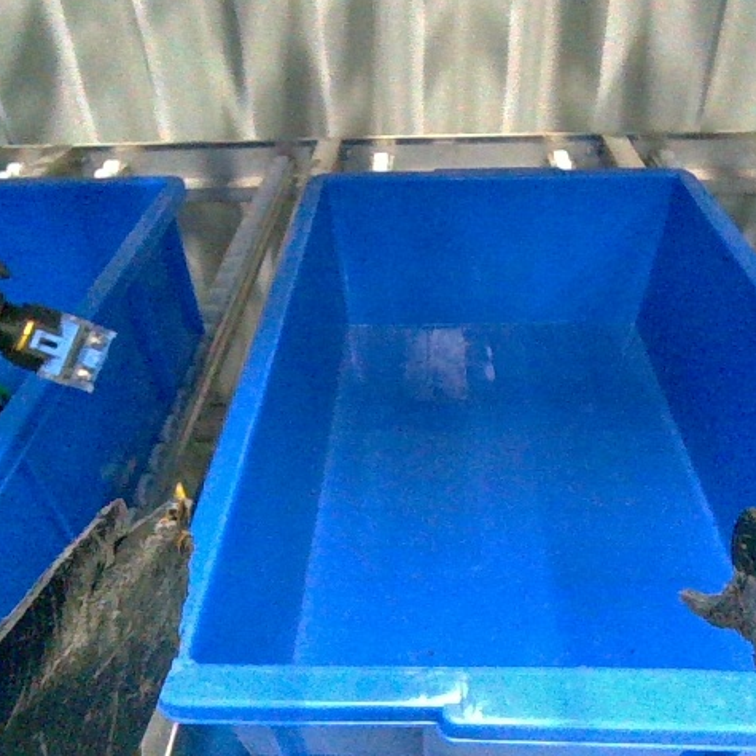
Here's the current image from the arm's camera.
After going 1.2 in forward, am I still short of the large deep blue plastic box at (x=455, y=693)? True or false? -> True.
